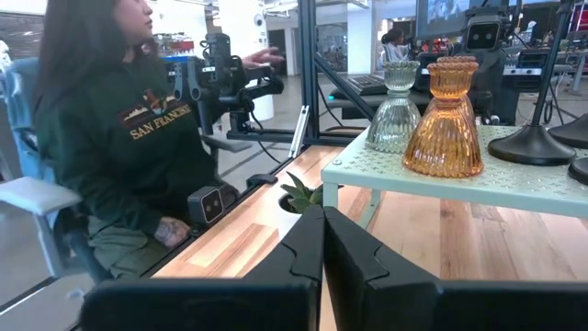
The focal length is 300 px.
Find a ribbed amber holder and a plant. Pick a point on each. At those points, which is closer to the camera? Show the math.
Ribbed amber holder: at (442, 155), depth: about 25.3 cm
Plant: at (305, 197), depth: about 35.7 cm
Depths: 25.3 < 35.7
Closer: ribbed amber holder
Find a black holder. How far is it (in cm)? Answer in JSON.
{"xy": [529, 147], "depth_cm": 26.9}
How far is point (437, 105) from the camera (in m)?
0.260
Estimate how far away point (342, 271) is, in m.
0.073
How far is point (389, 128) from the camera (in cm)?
32.5
